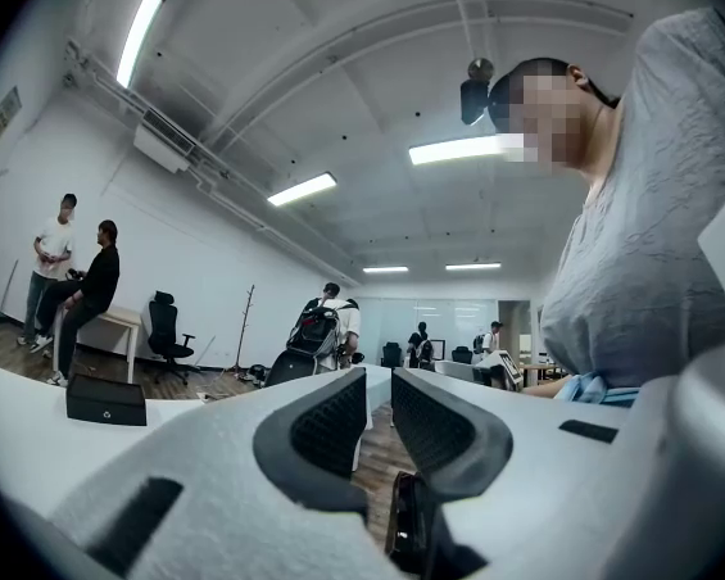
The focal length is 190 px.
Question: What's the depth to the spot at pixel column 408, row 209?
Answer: Approximately 3.40 metres

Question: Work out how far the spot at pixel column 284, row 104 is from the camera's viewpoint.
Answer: Approximately 1.61 metres

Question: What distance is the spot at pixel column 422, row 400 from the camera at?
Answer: Approximately 0.08 metres

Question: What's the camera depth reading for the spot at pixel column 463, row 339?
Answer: Approximately 4.25 metres

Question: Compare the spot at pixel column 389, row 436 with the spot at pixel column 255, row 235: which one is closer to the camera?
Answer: The spot at pixel column 389, row 436

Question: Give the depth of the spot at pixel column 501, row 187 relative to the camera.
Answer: Approximately 2.38 metres

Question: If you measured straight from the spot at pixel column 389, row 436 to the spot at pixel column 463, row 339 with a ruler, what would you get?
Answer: Approximately 3.23 metres

